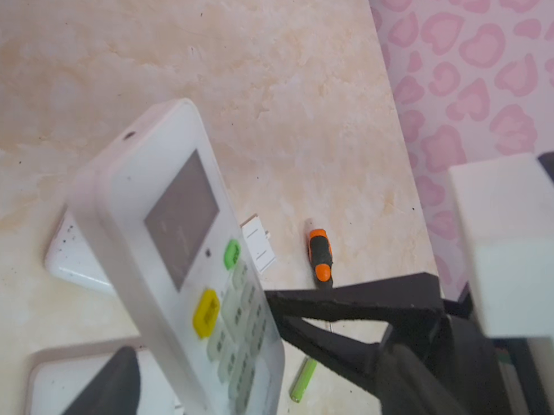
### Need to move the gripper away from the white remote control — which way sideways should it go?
right

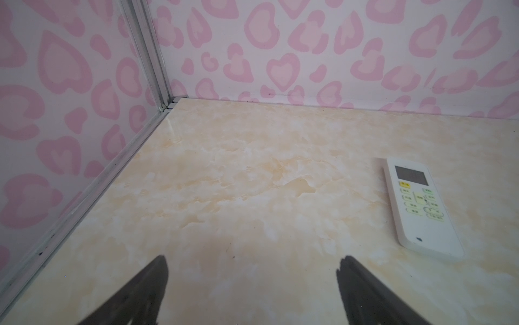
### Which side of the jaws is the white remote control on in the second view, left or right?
right

